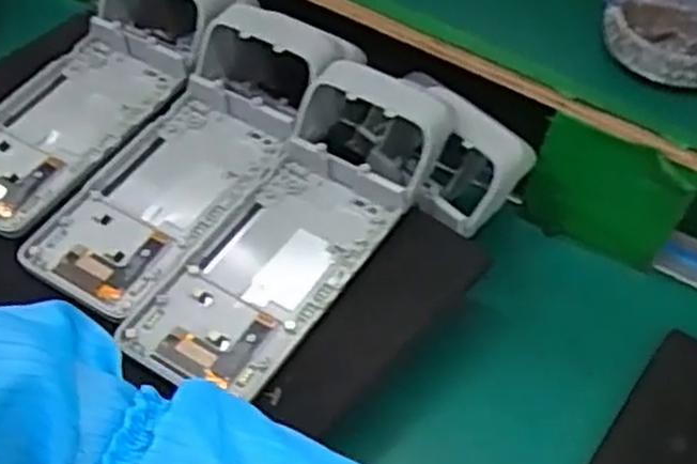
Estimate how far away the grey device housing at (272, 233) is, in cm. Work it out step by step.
Endpoints: (413, 81), (174, 382)
Physical size ≈ 20.0 cm
Apparent size = √((413 - 174)² + (382 - 81)²) = 384 px
Focal length ≈ 850 px
Distance from the camera = focal length · physical size / apparent size = 850 · 20.0 / 384 = 44.3 cm
